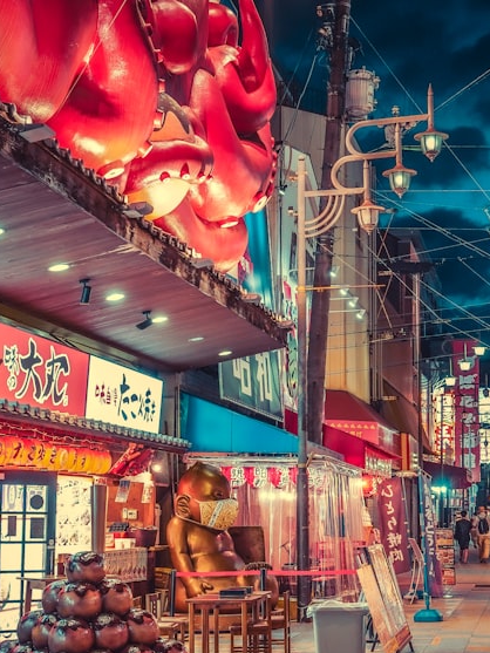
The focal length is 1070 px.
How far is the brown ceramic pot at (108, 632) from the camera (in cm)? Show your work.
Edge pixels: (111, 613), (111, 651)
Actual size ≈ 29.7 cm
Size in the image = 651 - 613 = 38 px
Distance from the camera = focal length * actual size / size in the image = 1070 * 29.7 / 38 = 836.3 cm
